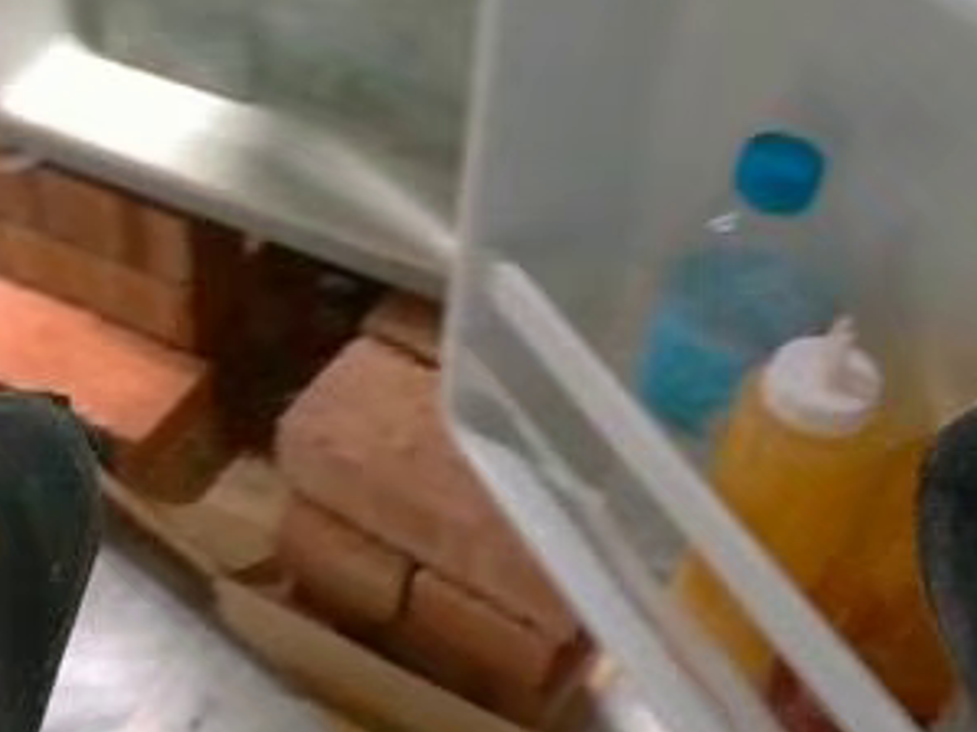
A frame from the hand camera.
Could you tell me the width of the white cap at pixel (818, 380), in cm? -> Approximately 3.7 cm
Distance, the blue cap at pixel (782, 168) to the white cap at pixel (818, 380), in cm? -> Approximately 7.6 cm
